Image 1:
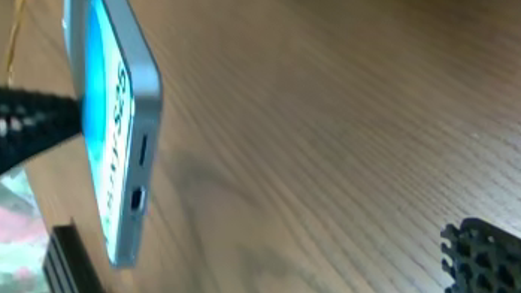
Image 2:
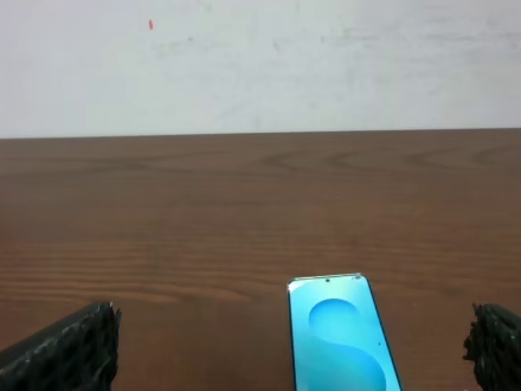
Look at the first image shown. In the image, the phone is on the left.
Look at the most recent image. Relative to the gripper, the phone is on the right.
